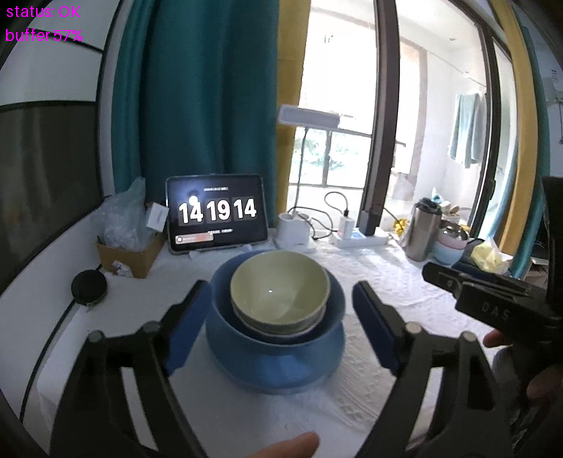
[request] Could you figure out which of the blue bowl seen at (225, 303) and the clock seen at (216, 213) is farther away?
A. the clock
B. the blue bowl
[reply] A
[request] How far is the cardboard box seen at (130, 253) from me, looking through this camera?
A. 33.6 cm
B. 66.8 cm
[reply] A
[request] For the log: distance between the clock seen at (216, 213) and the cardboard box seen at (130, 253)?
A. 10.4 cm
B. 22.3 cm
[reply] B
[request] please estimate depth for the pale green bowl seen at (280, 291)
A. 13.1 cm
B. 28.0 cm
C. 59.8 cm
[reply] B
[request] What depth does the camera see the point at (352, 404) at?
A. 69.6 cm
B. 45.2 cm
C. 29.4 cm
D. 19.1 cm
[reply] D
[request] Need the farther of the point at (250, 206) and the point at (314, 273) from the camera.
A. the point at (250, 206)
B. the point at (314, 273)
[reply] A
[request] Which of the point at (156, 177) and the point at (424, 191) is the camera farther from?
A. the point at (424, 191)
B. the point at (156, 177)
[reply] A
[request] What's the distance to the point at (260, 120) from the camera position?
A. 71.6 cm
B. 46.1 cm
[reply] B
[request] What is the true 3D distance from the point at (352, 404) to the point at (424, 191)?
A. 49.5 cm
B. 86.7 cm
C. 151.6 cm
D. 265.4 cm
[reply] D
